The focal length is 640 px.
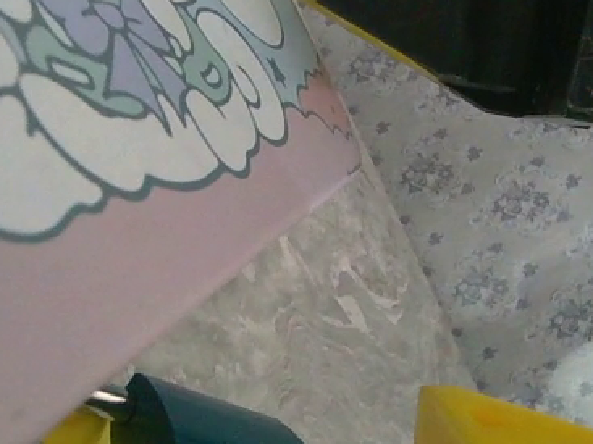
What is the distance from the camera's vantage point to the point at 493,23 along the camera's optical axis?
0.12 meters

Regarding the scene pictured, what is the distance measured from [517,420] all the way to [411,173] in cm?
53.6

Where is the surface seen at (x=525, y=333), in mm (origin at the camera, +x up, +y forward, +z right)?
(-101, 595, 209)

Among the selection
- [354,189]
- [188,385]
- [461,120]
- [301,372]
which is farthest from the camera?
[461,120]

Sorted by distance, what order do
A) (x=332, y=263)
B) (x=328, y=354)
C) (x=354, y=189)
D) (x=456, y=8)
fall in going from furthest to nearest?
(x=354, y=189) > (x=332, y=263) > (x=328, y=354) > (x=456, y=8)

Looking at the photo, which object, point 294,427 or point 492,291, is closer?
point 294,427

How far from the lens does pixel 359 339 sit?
328 millimetres

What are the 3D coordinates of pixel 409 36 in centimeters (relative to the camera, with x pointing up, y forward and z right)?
(3.7, 12.4, 2.2)

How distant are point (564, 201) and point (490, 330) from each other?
0.14m

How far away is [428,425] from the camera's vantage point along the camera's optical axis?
3.34 inches

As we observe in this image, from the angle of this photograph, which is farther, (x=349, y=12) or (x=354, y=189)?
(x=354, y=189)

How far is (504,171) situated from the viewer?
58.1 centimetres

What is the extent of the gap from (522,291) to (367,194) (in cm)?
20.4

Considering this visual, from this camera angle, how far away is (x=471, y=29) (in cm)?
12.1

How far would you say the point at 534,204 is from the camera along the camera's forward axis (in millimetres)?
577

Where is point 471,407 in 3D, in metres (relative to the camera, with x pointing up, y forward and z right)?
(-0.023, 0.082, 0.022)

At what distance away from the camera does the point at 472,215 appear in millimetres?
594

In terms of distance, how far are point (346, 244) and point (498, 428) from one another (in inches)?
11.87

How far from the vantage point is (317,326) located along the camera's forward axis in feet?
0.93

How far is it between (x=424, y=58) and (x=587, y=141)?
1.615 feet

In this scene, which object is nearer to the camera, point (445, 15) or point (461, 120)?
point (445, 15)

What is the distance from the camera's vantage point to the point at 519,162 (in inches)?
22.69

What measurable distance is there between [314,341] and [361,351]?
0.06 m
